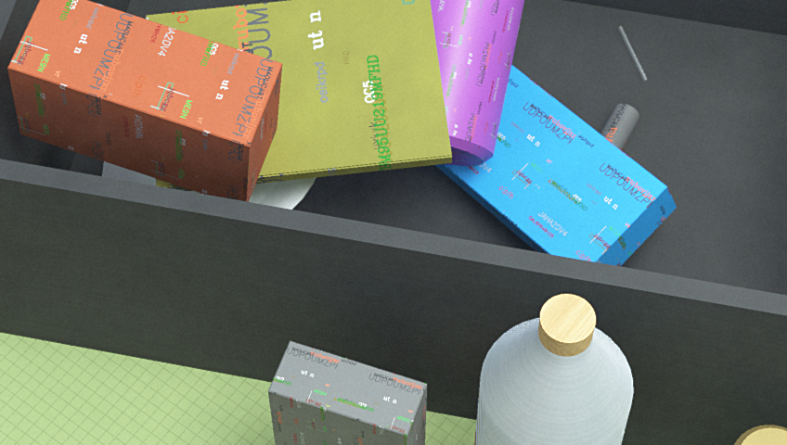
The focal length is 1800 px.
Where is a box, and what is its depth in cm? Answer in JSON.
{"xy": [563, 182], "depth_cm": 130.3}
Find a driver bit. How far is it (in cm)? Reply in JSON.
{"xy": [632, 54], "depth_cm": 144.0}
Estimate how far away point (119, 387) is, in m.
1.29
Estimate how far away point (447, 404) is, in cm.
126.5
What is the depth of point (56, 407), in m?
1.28
